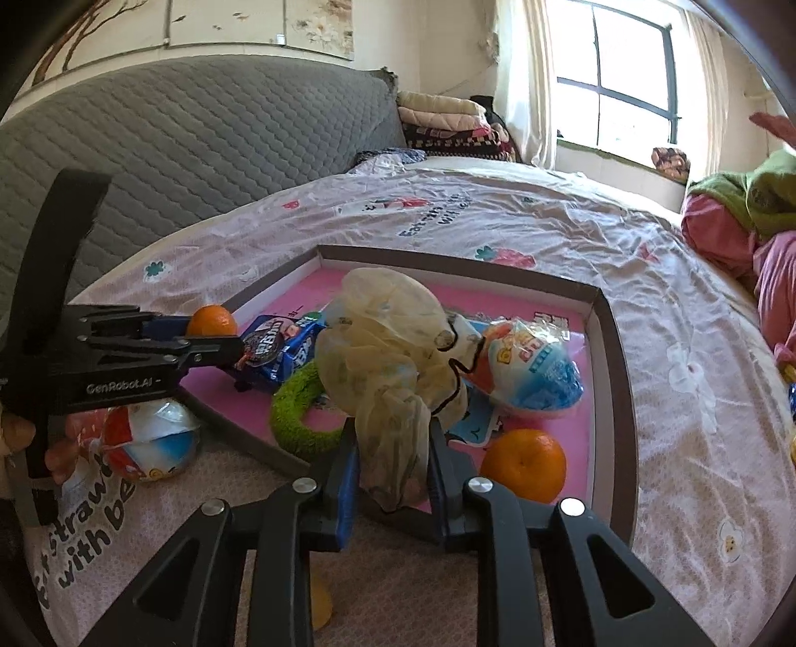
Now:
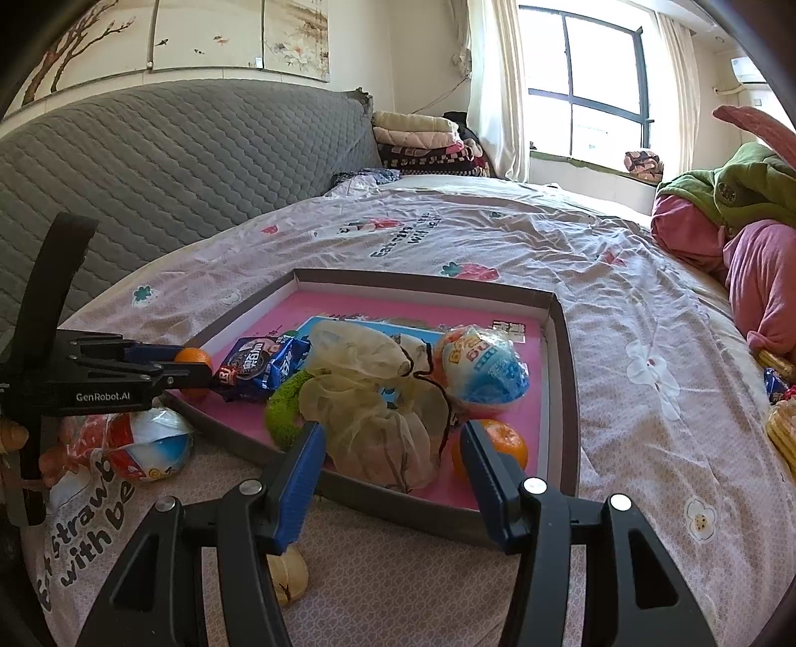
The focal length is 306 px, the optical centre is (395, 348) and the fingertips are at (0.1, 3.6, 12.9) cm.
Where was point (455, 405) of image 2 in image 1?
[500, 410]
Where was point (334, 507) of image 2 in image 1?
[363, 521]
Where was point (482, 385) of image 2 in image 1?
[538, 389]
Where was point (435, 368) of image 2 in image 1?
[478, 367]
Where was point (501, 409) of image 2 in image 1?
[553, 416]
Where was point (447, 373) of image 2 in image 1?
[495, 374]
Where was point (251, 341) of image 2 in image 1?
[271, 319]
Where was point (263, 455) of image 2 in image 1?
[277, 457]
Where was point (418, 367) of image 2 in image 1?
[456, 355]
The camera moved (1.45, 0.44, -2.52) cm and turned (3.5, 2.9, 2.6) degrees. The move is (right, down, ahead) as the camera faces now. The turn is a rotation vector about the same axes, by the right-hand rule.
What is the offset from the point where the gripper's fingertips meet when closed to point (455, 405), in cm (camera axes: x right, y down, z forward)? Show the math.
Match in image 1: (500, 410)
Lens distortion: too large to triangulate
Estimated depth ≈ 16.9 cm
Right of the camera = (x − centre x) × depth ÷ focal length = (455 − 395) × 16.9 ÷ 306 = 3.3 cm
Down from the camera = (y − centre y) × depth ÷ focal length = (405 − 348) × 16.9 ÷ 306 = 3.1 cm
Offset = (right, down, depth) − fingertips = (3.3, 3.1, 16.9) − (0.1, 3.6, 12.9) = (3.2, -0.5, 4.0) cm
Would the fingertips close on that exact spot? no
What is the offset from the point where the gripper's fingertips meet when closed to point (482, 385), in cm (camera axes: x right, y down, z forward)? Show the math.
Match in image 1: (538, 389)
Lens distortion: too large to triangulate
Estimated depth ≈ 15.8 cm
Right of the camera ≈ 4.7 cm
Down from the camera ≈ 2.0 cm
Offset = (right, down, depth) − fingertips = (4.7, 2.0, 15.8) − (0.1, 3.6, 12.9) = (4.6, -1.6, 2.9) cm
Would the fingertips close on that exact spot? no
